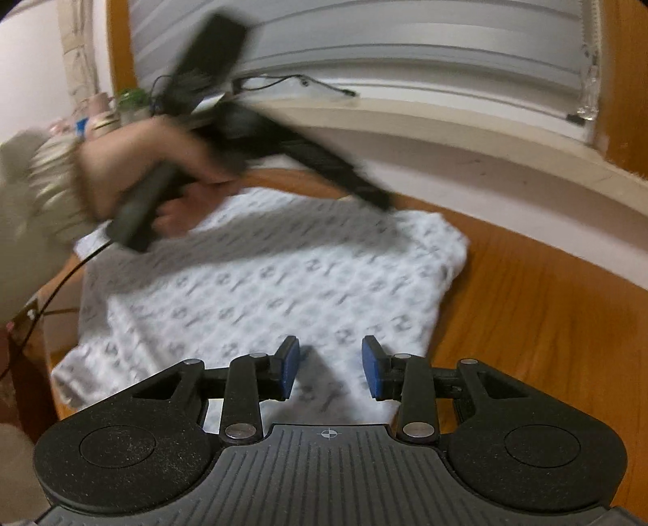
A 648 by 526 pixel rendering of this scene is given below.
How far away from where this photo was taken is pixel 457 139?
0.249m

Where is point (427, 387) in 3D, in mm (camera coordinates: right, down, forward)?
(27, 32, 81)

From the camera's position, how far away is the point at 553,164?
7.70 inches

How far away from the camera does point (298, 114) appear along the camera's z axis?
14.06 inches

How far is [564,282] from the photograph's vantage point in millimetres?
233

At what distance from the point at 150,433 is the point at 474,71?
42.3 cm

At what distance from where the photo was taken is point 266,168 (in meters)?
0.505

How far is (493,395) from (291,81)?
519 mm

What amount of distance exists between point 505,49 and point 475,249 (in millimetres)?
250

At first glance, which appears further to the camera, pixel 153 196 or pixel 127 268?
pixel 127 268

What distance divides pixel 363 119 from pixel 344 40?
19.3 centimetres

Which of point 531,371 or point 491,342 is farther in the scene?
point 491,342

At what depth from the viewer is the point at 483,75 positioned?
0.913 feet

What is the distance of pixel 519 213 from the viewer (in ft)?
0.903

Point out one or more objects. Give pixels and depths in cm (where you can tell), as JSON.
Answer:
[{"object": "wooden bench", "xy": [527, 316], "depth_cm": 21.1}, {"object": "white patterned garment", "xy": [259, 283]}]

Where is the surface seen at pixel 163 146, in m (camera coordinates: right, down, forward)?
(-0.109, -0.082, 0.161)

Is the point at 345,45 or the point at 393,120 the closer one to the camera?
the point at 393,120

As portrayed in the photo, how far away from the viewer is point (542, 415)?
0.189 ft
